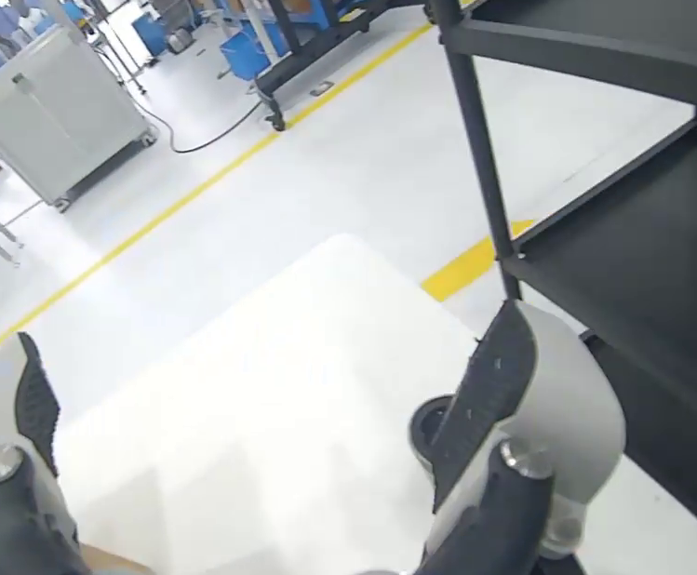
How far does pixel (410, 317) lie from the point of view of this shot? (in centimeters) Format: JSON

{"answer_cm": 42.5}

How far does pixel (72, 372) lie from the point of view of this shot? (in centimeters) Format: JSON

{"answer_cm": 167.4}

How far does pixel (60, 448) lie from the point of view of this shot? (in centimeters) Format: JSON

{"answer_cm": 46.4}

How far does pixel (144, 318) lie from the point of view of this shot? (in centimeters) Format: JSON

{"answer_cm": 170.8}

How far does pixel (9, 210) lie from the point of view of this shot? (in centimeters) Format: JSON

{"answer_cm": 359.4}

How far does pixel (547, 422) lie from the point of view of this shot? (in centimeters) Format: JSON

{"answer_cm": 8.3}

